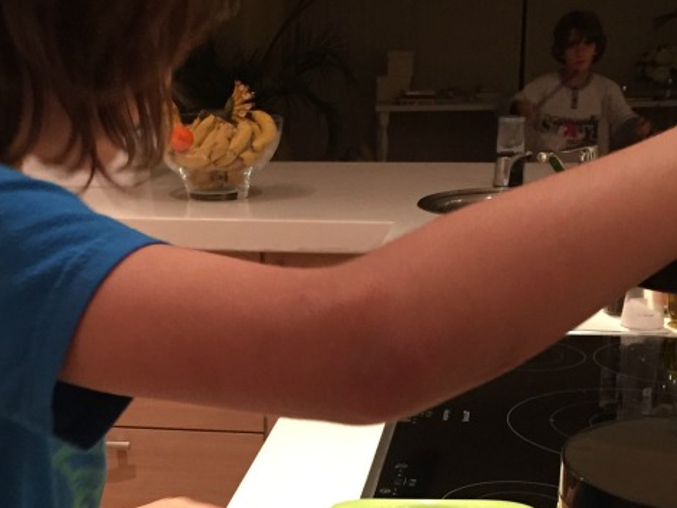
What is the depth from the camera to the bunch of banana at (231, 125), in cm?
278.5
